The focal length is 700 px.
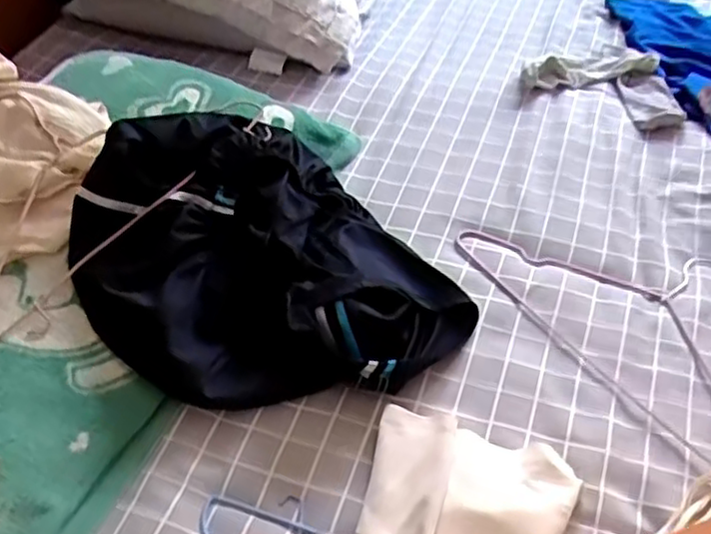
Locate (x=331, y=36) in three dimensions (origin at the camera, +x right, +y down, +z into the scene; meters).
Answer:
(-0.034, -0.320, 0.968)

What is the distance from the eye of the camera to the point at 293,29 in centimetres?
97.8

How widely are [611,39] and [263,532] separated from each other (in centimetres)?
90.0

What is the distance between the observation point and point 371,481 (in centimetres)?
59.0

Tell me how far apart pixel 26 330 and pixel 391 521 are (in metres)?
0.37

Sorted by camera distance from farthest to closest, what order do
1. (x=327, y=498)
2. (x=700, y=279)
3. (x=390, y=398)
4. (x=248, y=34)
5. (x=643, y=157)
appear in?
(x=248, y=34) > (x=643, y=157) > (x=700, y=279) > (x=390, y=398) > (x=327, y=498)

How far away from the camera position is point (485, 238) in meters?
0.79

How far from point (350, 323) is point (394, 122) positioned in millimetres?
358

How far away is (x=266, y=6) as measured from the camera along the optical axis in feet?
3.20

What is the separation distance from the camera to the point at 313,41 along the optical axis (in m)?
0.97

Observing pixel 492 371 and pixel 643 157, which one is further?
pixel 643 157

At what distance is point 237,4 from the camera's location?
951mm

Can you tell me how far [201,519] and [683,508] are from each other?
410 millimetres

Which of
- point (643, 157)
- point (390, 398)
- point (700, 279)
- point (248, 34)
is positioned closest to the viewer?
point (390, 398)

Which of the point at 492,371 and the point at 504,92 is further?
the point at 504,92

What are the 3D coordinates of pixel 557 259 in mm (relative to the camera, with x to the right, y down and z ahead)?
(223, -8, 770)

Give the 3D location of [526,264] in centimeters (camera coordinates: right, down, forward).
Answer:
(18.9, -0.3, 77.0)

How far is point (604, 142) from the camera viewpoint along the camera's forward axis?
89.6cm

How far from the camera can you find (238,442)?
640 mm

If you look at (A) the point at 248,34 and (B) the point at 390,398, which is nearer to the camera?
(B) the point at 390,398

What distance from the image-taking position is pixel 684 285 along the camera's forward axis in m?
0.76

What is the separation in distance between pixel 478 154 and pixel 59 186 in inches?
19.32

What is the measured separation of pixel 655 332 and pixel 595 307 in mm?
62
